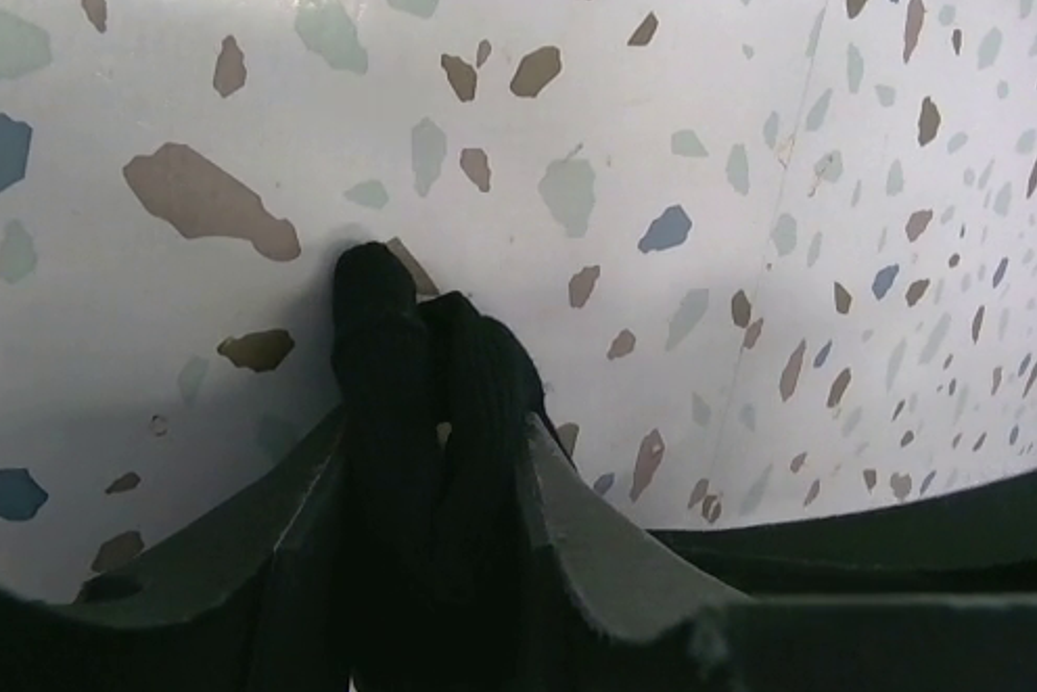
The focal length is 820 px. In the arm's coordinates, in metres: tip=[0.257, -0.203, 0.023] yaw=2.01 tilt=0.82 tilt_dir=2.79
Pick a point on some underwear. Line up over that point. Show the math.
Underwear: pixel (429, 479)
Going straight down, the gripper lands at: (388, 399)
Gap right in the picture: about -0.015 m, after correcting for the viewing angle (in raw pixels, the point is right of the landing spot)
Gap up in the picture: about 0.004 m
Picture right, in the arm's axes = (cos(yaw), sin(yaw)) = (cos(2.01), sin(2.01)) = (-0.425, 0.905)
Picture up, in the arm's axes = (-sin(yaw), cos(yaw)) = (-0.905, -0.425)
Move = gap right * picture right + gap up * picture up = -0.015 * (-0.425, 0.905) + 0.004 * (-0.905, -0.425) = (0.003, -0.015) m
Goal = tip + move = (0.257, -0.203) + (0.003, -0.015) = (0.260, -0.218) m
Distance to move = sqrt(0.003^2 + (-0.015)^2) = 0.015 m
Already lined up (within 0.02 m)? 0.015 < 0.02, so yes
